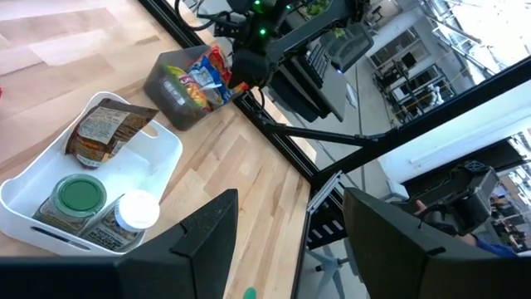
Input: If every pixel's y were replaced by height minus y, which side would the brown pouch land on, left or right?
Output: left
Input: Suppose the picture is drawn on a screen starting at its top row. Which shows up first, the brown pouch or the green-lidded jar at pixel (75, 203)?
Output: the brown pouch
